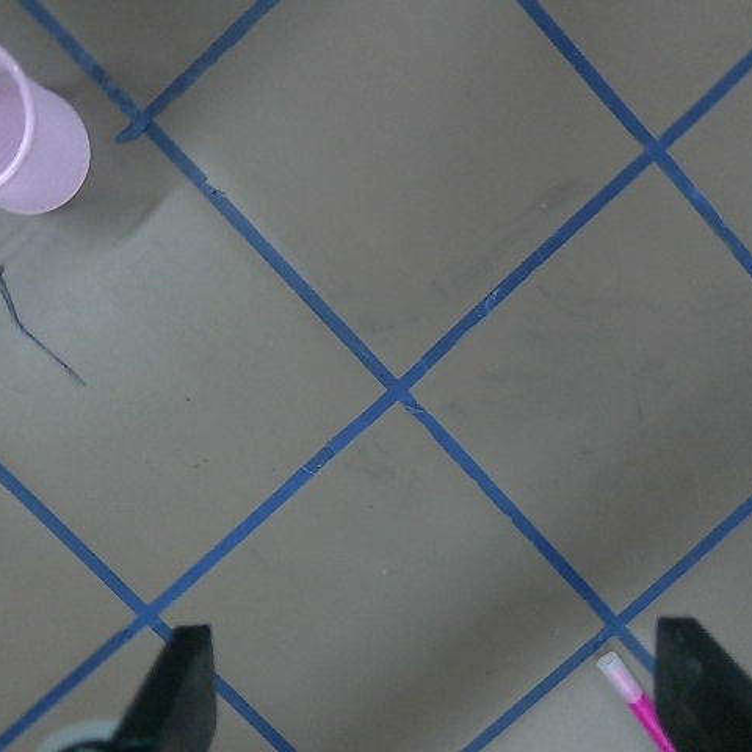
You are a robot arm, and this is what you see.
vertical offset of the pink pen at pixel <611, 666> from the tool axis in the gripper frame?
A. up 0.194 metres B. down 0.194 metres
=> B.
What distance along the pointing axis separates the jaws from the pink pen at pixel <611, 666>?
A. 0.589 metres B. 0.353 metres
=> B.
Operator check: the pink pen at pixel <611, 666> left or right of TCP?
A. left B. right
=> B.
